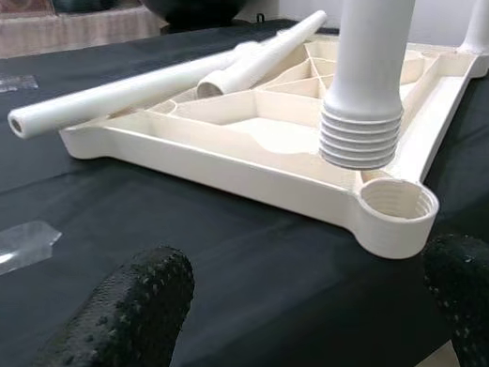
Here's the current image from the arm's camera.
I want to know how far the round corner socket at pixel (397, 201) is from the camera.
0.248 m
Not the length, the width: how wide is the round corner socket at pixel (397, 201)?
0.044 m
